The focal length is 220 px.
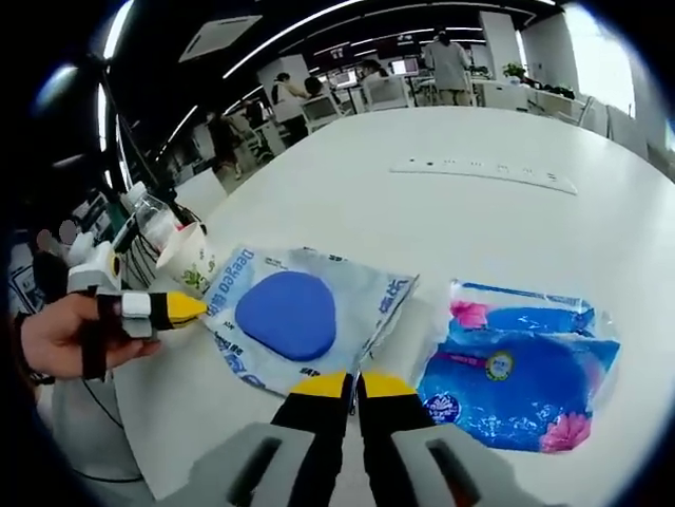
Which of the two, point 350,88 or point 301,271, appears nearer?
point 301,271

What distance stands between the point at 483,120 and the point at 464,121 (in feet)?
0.21

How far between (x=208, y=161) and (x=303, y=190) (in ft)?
15.47

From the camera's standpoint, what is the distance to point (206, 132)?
11.083 ft

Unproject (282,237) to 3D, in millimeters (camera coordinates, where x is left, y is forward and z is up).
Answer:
(87, 285, 38)

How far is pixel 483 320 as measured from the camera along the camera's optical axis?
0.422 feet

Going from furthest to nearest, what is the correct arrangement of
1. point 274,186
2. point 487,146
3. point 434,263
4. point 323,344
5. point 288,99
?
point 288,99 → point 274,186 → point 487,146 → point 434,263 → point 323,344

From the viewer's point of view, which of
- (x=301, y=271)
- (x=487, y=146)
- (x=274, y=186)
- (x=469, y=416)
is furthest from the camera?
(x=274, y=186)

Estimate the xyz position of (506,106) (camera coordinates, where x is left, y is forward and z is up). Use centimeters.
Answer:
(-194.7, 165.3, 195.2)

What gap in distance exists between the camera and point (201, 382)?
0.538 feet

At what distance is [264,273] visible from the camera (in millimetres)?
223

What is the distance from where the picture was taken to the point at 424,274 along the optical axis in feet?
0.58

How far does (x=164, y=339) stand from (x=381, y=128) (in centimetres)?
67.6

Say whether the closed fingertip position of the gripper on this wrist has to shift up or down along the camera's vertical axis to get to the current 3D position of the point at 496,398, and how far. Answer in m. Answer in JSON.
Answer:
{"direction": "down", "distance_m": 0.022}

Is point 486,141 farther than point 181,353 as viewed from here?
Yes

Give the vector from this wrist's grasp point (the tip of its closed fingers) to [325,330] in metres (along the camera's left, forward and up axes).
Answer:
(0.027, 0.029, 0.009)

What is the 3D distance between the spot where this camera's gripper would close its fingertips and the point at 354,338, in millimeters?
21

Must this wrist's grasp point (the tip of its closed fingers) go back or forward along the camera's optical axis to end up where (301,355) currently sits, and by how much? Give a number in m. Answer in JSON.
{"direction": "forward", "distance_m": 0.021}

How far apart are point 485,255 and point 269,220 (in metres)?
0.30

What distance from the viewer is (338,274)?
187mm

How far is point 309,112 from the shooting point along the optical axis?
7.192ft

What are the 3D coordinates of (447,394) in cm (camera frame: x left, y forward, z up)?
(-5.8, 10.5, -7.5)

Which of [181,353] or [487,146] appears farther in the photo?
[487,146]

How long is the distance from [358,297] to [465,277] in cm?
8.8

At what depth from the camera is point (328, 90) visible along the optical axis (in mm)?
1931

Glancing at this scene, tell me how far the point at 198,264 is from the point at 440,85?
2.81 m

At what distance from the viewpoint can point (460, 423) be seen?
0.09 m
